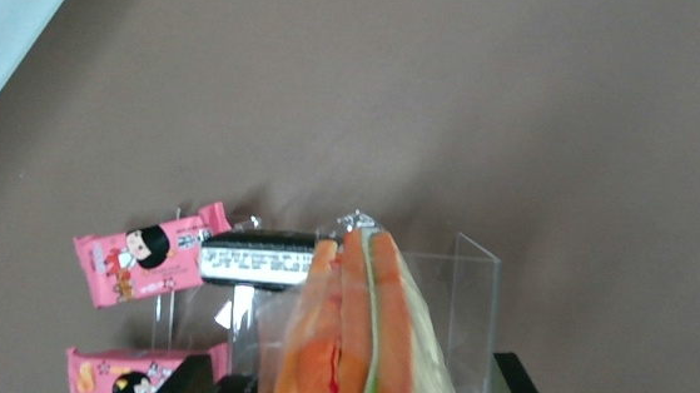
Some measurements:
Query: Estimate how far from the lens the sandwich seen at (358, 356) is. Use mm. Return JSON.
Result: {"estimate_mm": 160}
